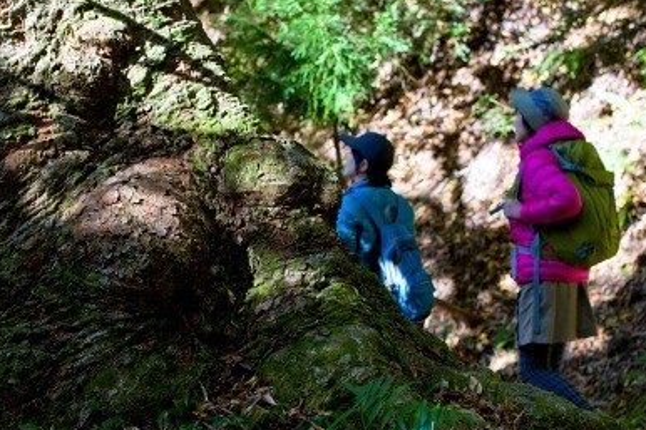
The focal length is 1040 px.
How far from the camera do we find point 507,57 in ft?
34.5

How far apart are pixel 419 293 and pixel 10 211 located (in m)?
2.82

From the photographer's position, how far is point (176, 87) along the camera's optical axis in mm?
4026

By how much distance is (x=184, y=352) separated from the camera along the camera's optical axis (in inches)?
138

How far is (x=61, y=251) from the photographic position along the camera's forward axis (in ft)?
11.4

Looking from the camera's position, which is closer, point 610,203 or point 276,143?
point 276,143

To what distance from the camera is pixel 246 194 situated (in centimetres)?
382

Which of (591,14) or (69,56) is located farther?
(591,14)

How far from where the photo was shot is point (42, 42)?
154 inches

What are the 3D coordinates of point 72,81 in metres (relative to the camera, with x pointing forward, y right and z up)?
(3.87, -0.94, 0.50)

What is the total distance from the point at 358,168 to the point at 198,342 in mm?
2779

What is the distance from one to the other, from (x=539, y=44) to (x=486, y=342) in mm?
2967

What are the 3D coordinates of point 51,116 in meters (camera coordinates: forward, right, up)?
(3.82, -1.01, 0.37)

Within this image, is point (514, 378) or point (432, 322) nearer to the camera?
point (514, 378)

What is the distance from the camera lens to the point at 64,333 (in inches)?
133

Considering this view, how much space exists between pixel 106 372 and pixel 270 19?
5.77 meters

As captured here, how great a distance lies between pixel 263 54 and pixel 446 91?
2.95 metres

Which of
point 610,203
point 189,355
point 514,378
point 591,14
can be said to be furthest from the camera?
point 591,14

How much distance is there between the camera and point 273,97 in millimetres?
8568

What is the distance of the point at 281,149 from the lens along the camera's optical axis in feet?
12.9

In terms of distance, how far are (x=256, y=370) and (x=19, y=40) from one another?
1565mm

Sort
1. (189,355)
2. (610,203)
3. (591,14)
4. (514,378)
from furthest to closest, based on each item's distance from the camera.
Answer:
(591,14)
(514,378)
(610,203)
(189,355)

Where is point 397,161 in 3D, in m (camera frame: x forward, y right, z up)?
(11.09, 0.79, 0.57)
